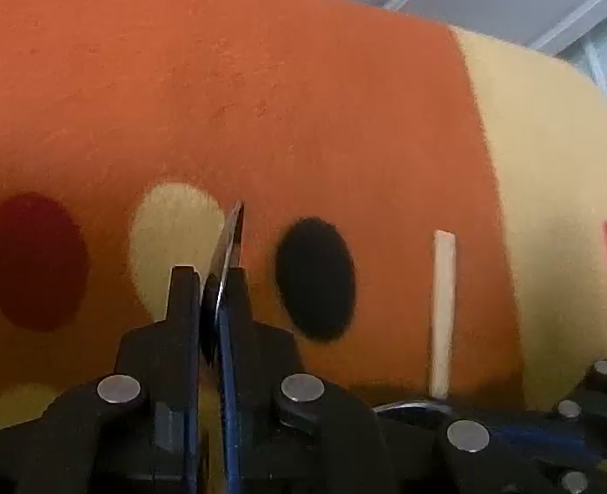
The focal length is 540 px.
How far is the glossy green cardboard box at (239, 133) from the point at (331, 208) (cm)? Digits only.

Not in this picture

